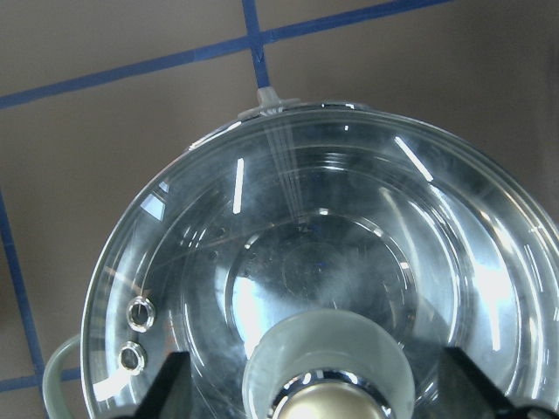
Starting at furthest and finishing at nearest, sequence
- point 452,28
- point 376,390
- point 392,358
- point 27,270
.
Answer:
point 27,270 > point 452,28 > point 392,358 > point 376,390

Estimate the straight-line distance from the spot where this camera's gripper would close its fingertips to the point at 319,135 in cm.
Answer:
10.3

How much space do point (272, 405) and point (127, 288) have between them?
0.101 metres

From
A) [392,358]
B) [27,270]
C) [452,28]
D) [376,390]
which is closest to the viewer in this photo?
[376,390]

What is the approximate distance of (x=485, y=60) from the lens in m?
0.310

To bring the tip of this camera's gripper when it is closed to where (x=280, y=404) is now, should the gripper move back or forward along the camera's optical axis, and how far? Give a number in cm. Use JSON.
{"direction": "back", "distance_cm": 1.8}

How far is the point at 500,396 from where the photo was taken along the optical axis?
11.1 cm

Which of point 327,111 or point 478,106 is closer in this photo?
point 327,111

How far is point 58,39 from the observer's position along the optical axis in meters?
0.331

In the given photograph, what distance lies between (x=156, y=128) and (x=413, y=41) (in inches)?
8.49

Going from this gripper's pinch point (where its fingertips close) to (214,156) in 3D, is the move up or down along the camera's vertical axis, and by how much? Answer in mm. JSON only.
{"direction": "up", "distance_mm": 85}

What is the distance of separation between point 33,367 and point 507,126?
1.463 ft

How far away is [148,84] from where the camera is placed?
329 millimetres

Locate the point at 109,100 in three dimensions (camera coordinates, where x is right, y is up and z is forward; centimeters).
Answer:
(-14.4, 8.8, 33.3)

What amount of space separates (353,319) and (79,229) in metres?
0.272

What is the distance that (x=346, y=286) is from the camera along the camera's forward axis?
0.244 m

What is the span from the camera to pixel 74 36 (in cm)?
33.0

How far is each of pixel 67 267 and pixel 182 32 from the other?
0.219 m

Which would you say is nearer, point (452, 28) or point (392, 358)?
point (392, 358)

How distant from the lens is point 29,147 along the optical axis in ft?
1.116

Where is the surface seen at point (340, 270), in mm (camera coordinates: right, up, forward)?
(33, -38, 242)

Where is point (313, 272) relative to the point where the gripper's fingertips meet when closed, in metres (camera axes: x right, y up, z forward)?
(0.006, 0.020, 0.083)

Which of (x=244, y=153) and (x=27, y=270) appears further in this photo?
(x=27, y=270)

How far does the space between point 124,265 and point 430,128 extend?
162 mm

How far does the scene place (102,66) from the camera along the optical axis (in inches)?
13.02

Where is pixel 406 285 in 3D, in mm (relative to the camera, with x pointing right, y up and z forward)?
(72, -46, 239)

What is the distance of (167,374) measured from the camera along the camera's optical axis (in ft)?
0.412
